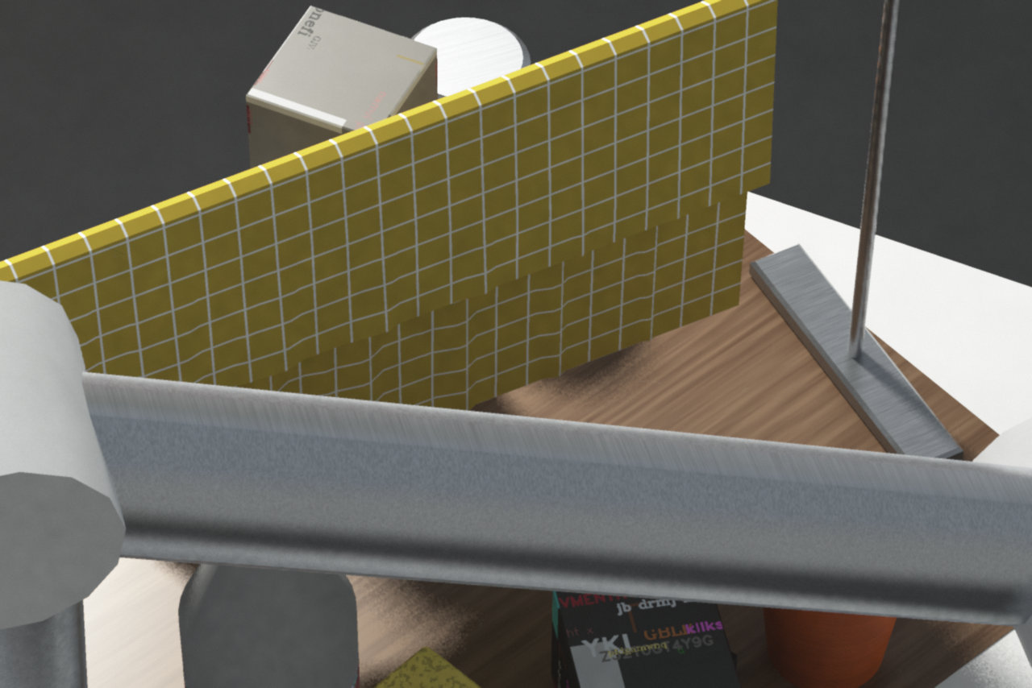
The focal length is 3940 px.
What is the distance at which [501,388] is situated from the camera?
1898mm

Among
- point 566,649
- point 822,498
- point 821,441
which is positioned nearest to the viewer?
point 822,498

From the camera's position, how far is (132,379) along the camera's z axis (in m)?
1.191

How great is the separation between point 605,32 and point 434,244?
161.6cm

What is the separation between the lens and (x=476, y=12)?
3.377 m

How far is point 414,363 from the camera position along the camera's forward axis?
72.92 inches

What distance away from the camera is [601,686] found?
179.6cm

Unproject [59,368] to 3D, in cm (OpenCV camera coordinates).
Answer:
(-13.5, 0.7, 116.7)

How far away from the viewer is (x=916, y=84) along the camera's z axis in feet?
10.899

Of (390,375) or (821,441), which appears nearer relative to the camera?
(390,375)

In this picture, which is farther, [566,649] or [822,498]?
[566,649]

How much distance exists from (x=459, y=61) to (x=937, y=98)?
4.530 ft

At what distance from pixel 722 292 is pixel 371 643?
242mm

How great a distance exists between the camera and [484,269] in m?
1.792

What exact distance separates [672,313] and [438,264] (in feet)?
0.602

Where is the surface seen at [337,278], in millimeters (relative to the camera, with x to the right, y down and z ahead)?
(-79, -29, 1749)

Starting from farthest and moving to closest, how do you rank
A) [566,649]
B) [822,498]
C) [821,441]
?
[821,441] > [566,649] > [822,498]

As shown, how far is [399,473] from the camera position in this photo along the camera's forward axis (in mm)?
1212

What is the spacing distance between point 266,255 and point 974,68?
1.706m

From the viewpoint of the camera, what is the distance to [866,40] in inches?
132.17

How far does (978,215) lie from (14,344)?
6.988ft

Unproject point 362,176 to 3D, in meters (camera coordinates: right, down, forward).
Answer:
(-0.067, -0.073, 1.712)
